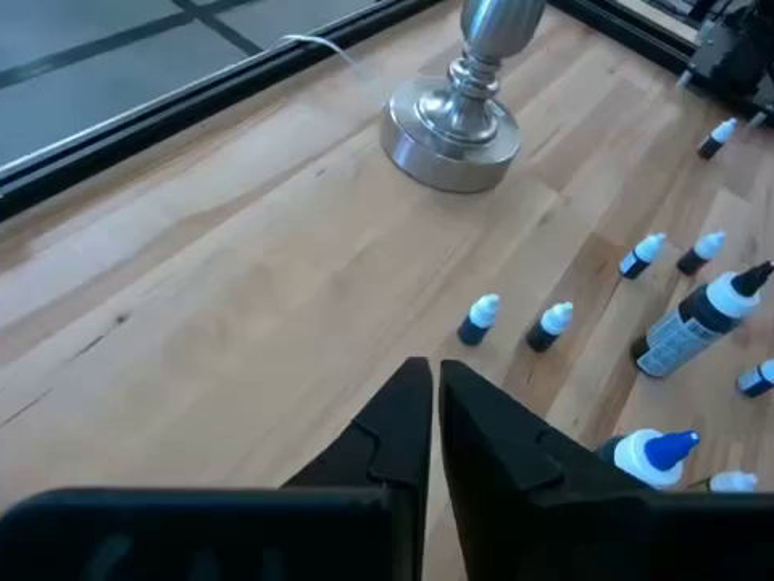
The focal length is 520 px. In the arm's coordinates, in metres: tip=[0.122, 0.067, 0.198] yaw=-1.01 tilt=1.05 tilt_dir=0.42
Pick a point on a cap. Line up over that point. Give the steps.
Cap: pixel (669, 446)
Where the gripper would land: below the picture
Error right in the picture ≈ 0.140 m
Error up in the picture ≈ 0.040 m
Picture right, in the arm's axes = (cos(yaw), sin(yaw)) = (cos(-1.01), sin(-1.01)) = (0.532, -0.847)
Picture up, in the arm's axes = (-sin(yaw), cos(yaw)) = (0.847, 0.532)
Move = error right × picture right + error up × picture up = 0.140 × (0.532, -0.847) + 0.040 × (0.847, 0.532) = (0.108, -0.097) m
Goal = tip + move = (0.122, 0.067) + (0.108, -0.097) = (0.230, -0.030) m
Length of the move = √(0.108² + (-0.097)²) = 0.145 m
Already lined up (within 0.02 m)? 0.145 ≥ 0.02, so no
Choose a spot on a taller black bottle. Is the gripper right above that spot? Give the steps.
Taller black bottle: pixel (708, 313)
Where the gripper would land: below the picture
Error right in the picture ≈ 0.232 m
Error up in the picture ≈ 0.152 m
Picture right, in the arm's axes = (cos(yaw), sin(yaw)) = (cos(-1.01), sin(-1.01)) = (0.532, -0.847)
Picture up, in the arm's axes = (-sin(yaw), cos(yaw)) = (0.847, 0.532)
Move = error right × picture right + error up × picture up = 0.232 × (0.532, -0.847) + 0.152 × (0.847, 0.532) = (0.252, -0.116) m
Goal = tip + move = (0.122, 0.067) + (0.252, -0.116) = (0.374, -0.049) m
Length of the move = √(0.252² + (-0.116)²) = 0.277 m
Lined up (within 0.02 m)? 0.277 ≥ 0.02, so no
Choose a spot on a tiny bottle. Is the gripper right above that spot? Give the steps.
Tiny bottle: pixel (547, 330)
Where the gripper would land: below the picture
Error right in the picture ≈ 0.142 m
Error up in the picture ≈ 0.160 m
Picture right, in the arm's axes = (cos(yaw), sin(yaw)) = (cos(-1.01), sin(-1.01)) = (0.532, -0.847)
Picture up, in the arm's axes = (-sin(yaw), cos(yaw)) = (0.847, 0.532)
Move = error right × picture right + error up × picture up = 0.142 × (0.532, -0.847) + 0.160 × (0.847, 0.532) = (0.211, -0.035) m
Goal = tip + move = (0.122, 0.067) + (0.211, -0.035) = (0.333, 0.032) m
Length of the move = √(0.211² + (-0.035)²) = 0.214 m
Lined up (within 0.02 m)? 0.214 ≥ 0.02, so no
